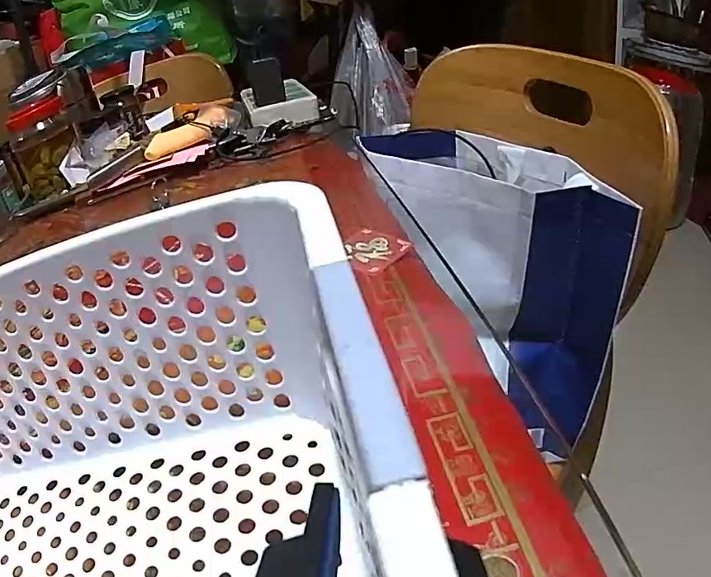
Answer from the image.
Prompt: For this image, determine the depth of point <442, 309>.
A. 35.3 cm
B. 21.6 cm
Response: A

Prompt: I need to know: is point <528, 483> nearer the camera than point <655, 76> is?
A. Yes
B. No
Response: A

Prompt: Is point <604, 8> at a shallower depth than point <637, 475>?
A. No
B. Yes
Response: A

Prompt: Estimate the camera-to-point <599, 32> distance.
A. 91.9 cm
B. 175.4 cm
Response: B

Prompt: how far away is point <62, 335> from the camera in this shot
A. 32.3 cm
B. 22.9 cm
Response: B

